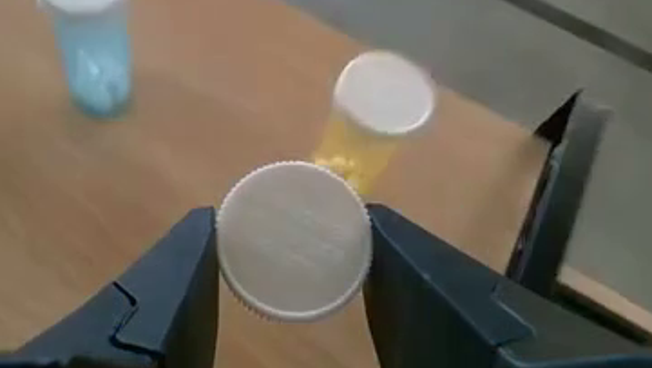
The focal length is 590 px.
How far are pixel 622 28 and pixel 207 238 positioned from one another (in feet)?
6.287

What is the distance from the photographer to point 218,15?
9.46 inches

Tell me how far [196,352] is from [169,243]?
1.6 centimetres

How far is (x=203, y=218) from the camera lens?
9.8 centimetres

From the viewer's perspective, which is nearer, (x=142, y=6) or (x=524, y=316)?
(x=524, y=316)

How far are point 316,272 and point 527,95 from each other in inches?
61.49

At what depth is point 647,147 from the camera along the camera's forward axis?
5.144ft

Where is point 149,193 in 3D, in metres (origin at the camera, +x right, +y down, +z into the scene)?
(-0.061, 0.003, 0.199)

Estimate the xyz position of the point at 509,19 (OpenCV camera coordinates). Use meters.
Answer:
(0.500, -0.457, 1.670)

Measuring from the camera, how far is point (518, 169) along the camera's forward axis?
23.9 cm

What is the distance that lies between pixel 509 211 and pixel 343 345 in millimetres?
83

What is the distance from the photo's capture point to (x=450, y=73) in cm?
152.7

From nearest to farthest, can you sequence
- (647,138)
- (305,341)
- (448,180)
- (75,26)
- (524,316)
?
(524,316) → (75,26) → (305,341) → (448,180) → (647,138)

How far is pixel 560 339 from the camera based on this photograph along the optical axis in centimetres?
6.7

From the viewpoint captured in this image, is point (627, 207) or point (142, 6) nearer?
point (142, 6)

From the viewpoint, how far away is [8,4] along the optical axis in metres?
0.218

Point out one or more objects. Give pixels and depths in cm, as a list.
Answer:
- white-capped bottle (287, 243): 9.7 cm

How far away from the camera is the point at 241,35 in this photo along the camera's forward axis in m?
0.238
